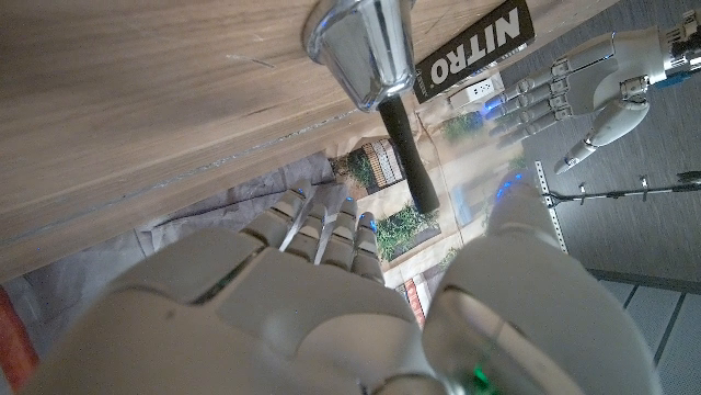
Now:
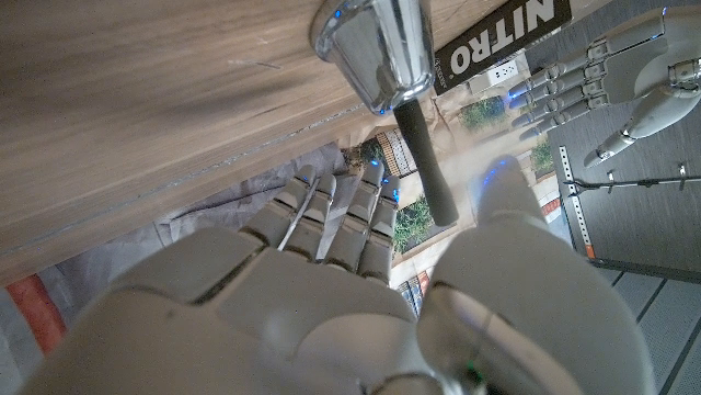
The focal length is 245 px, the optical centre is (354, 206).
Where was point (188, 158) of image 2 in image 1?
[178, 156]
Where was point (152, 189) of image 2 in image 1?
[138, 189]
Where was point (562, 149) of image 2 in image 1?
[537, 163]
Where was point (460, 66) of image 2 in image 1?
[439, 77]
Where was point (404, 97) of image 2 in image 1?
[388, 93]
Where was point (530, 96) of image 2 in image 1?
[504, 108]
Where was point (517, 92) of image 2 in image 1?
[492, 104]
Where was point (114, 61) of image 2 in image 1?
[122, 46]
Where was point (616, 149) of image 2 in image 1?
[581, 156]
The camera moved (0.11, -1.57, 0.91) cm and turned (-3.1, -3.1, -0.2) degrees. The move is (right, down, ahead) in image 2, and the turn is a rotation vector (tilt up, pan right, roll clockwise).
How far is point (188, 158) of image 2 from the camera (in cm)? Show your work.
Same point in image 1: (178, 156)
Lens distortion: small
Corrected for the turn = (178, 156) rotated by (3.1, 3.1, 0.2) degrees = (196, 144)
Parallax in y = 144 - 158 = -14 px
Pixels from centre = 144 - 206 = -62 px
Depth = (focal length * move down - pixels from centre * move ahead) / parallax = (245 * (-1.57) - (-62) * 0.91) / (-14) = (-384.65 - (-56.42)) / (-14) = -328.23 / (-14) = 23.4 cm
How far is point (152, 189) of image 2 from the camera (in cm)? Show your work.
Same point in image 1: (138, 189)
Lens distortion: small
Corrected for the turn = (138, 189) rotated by (3.1, 3.1, 0.2) degrees = (160, 176)
Parallax in y = 176 - 189 = -13 px
Pixels from centre = 176 - 206 = -30 px
Depth = (focal length * move down - pixels from centre * move ahead) / parallax = (245 * (-1.57) - (-30) * 0.91) / (-13) = (-384.65 - (-27.3)) / (-13) = -357.35 / (-13) = 27.5 cm
